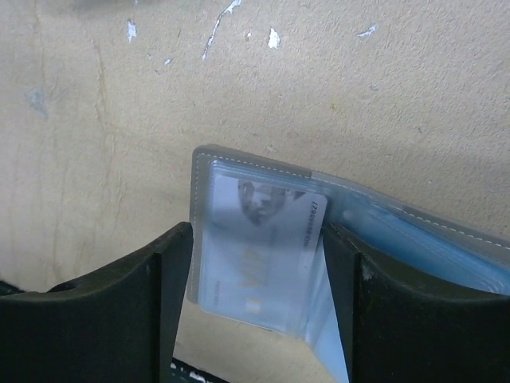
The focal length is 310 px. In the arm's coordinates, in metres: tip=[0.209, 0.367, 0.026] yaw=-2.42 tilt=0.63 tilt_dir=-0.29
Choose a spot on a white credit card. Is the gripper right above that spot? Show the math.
White credit card: pixel (263, 227)
Going straight down, the gripper lands at: (261, 225)
Offset right in the image ≈ 0.001 m
Offset up in the image ≈ 0.000 m
Image right, in the arm's axes = (cos(yaw), sin(yaw)) = (cos(-2.42), sin(-2.42)) = (-0.751, -0.661)
Image up, in the arm's axes = (-sin(yaw), cos(yaw)) = (0.661, -0.751)
Move = offset right · image right + offset up · image up = 0.001 · (-0.751, -0.661) + 0.000 · (0.661, -0.751) = (-0.001, -0.001) m
Goal = tip + move = (0.209, 0.367) + (-0.001, -0.001) = (0.208, 0.366) m
Length of the move = √((-0.001)² + (-0.001)²) = 0.001 m
Lined up (within 0.02 m)? 0.001 < 0.02, so yes
